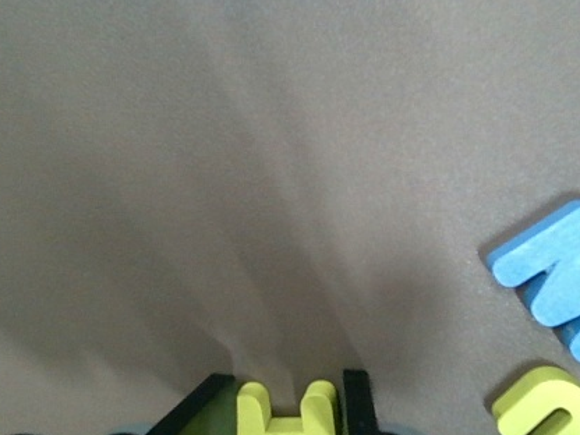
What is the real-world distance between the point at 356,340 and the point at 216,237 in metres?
0.048

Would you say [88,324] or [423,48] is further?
[88,324]

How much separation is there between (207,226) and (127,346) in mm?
45

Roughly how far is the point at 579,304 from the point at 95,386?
0.456 ft

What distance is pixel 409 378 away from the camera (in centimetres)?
15.2

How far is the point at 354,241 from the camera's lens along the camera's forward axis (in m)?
0.146

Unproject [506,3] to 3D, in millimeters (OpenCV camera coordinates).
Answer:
(53, -52, 128)

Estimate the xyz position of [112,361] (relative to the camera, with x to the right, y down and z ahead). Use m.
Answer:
(-0.053, 0.043, 0.163)

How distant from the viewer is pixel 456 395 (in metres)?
0.151

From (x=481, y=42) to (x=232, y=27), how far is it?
0.206 ft

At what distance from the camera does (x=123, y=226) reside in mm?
153

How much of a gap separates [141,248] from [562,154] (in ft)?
0.379

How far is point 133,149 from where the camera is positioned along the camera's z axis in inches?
5.84

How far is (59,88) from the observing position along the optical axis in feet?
0.484

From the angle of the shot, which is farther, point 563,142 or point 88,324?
point 88,324

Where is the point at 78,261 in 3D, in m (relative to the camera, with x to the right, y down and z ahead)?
(-0.060, 0.013, 0.157)

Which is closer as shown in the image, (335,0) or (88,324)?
(335,0)

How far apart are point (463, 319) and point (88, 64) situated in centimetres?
12.2

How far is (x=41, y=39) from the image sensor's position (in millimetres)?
145

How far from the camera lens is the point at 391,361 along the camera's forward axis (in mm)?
151

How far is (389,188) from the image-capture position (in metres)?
0.141
